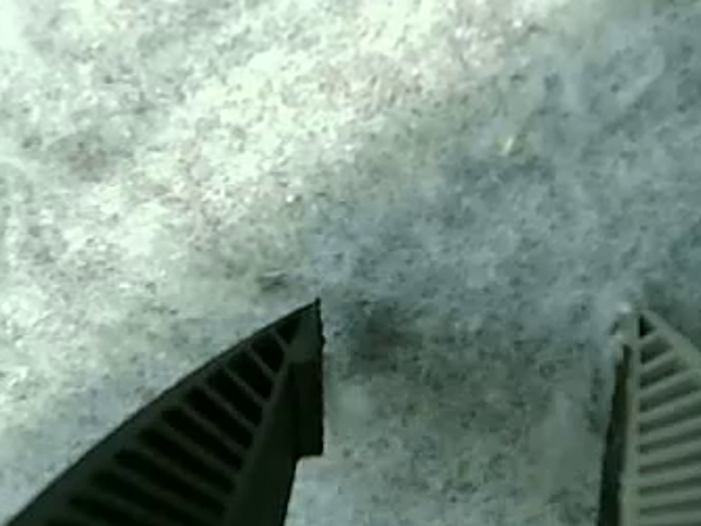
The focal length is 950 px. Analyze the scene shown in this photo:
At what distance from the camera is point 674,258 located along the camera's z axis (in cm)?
12.1

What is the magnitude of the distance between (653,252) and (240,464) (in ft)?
0.191

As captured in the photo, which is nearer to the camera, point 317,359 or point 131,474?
point 131,474

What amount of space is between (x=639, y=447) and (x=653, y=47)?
0.044 meters

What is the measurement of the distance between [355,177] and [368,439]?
44 mm

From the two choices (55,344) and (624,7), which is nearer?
(624,7)

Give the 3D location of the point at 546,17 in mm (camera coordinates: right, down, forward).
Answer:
(22, -27, 104)

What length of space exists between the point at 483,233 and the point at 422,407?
0.030m

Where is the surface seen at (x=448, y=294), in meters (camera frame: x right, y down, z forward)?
(0.013, 0.004, 0.125)

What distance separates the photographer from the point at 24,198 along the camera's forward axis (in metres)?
0.119

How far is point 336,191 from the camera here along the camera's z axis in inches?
4.60

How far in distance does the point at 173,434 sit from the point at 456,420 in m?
0.049

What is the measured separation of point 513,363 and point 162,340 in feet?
0.158

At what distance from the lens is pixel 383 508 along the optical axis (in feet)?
0.488

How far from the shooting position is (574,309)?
0.415ft

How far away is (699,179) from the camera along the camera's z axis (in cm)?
11.5

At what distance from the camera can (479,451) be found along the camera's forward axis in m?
0.142

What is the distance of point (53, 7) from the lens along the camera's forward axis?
10.5 cm

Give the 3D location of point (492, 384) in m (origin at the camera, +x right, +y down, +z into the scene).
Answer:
(0.020, 0.017, 0.134)

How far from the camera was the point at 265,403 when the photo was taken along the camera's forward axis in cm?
11.1
